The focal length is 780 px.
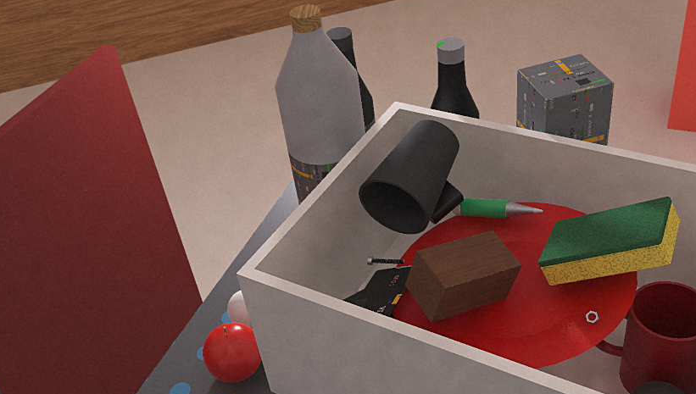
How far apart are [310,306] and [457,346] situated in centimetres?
13.3

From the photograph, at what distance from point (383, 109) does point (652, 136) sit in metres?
0.929

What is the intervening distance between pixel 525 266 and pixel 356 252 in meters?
0.196

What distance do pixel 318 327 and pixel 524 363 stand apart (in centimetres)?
17.6

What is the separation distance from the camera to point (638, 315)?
738 millimetres

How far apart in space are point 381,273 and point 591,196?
0.762 feet

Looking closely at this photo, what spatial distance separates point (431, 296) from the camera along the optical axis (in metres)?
0.679

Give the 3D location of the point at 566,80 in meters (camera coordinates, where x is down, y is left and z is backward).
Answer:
(-0.120, -0.225, -0.800)

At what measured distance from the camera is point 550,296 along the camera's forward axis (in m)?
0.715

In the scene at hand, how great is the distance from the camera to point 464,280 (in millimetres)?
670

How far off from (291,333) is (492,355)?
19.9 cm

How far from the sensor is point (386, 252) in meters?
0.933

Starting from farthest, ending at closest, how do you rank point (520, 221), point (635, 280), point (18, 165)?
point (18, 165) > point (520, 221) > point (635, 280)

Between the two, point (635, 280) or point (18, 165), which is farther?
point (18, 165)

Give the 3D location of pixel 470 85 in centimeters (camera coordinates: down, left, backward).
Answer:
(-42.0, -45.8, -291.8)

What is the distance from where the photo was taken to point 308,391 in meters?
0.756

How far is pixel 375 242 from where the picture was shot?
0.900 meters

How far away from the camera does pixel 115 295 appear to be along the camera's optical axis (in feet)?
4.028

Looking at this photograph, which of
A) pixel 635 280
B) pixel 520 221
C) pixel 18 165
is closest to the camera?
pixel 635 280

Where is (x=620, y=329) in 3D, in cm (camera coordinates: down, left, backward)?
(13.6, -28.2, -80.2)

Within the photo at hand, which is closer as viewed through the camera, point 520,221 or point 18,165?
point 520,221

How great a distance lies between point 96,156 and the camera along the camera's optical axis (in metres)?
1.134

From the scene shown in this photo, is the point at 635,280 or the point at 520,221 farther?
the point at 520,221
